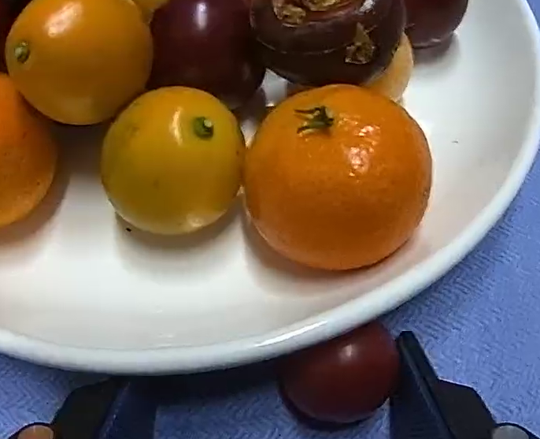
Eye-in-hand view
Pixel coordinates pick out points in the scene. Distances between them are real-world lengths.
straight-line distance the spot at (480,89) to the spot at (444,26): 2.5 cm
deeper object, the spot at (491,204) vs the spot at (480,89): The spot at (480,89)
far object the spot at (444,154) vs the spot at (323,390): The spot at (444,154)
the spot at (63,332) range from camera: 10.1 cm
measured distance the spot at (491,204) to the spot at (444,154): 4.0 cm
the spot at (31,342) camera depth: 9.1 cm
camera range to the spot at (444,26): 15.1 cm
